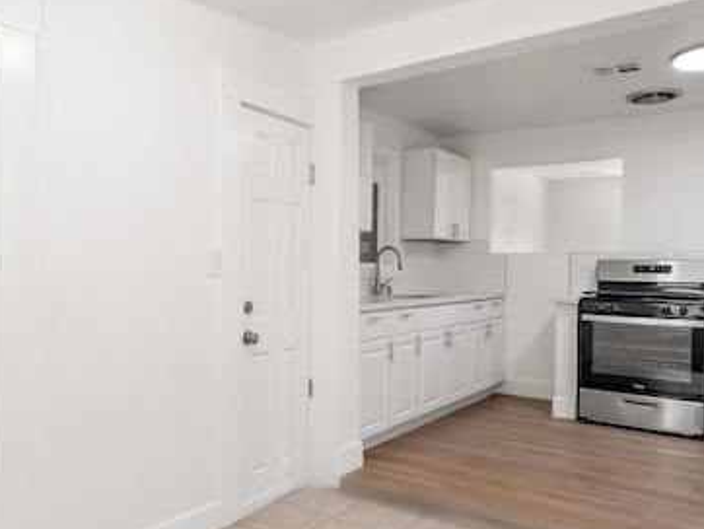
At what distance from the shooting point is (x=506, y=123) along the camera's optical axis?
5817 millimetres

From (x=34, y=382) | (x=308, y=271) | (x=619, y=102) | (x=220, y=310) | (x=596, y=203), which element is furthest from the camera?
(x=596, y=203)

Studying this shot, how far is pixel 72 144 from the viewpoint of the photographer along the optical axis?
2.36 metres

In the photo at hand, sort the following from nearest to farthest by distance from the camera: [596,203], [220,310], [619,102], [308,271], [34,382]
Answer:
[34,382] → [220,310] → [308,271] → [619,102] → [596,203]

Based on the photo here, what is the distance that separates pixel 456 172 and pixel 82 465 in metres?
4.41

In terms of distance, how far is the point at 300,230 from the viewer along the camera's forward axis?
139 inches

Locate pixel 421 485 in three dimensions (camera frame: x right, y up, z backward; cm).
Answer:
(36, -121, -362)

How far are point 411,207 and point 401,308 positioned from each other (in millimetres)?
1583

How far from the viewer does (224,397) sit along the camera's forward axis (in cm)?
301

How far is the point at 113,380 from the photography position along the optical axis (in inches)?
98.3

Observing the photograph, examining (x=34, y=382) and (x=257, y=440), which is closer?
(x=34, y=382)

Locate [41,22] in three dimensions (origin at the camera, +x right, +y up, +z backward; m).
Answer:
(-1.13, 0.88, -2.26)

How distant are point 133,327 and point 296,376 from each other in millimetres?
1162

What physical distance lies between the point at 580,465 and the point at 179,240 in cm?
280

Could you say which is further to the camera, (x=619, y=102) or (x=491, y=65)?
(x=619, y=102)

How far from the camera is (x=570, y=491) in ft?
11.9

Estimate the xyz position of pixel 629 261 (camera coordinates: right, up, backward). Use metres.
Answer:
(2.18, 0.02, -5.56)

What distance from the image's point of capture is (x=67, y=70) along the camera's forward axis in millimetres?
2343

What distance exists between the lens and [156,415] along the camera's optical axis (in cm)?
268

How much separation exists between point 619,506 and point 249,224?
7.60 ft

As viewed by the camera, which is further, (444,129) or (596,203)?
(596,203)

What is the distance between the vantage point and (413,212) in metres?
5.76

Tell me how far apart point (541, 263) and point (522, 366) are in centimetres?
95
